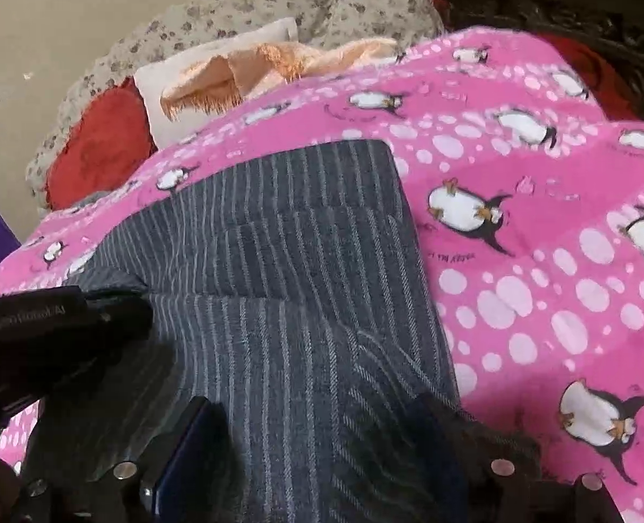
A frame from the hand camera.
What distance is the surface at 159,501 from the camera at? about 2.1 inches
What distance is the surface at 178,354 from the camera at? about 5.3 inches
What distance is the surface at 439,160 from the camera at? about 7.6 inches
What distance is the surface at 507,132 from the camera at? about 7.9 inches
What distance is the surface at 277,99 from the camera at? about 13.4 inches
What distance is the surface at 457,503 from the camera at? about 2.3 inches
